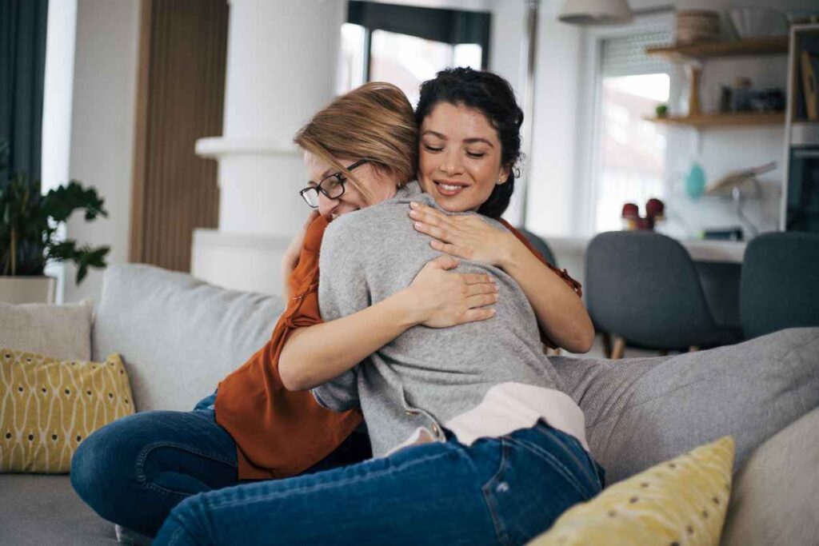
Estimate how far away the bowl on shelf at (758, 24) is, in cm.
520.7
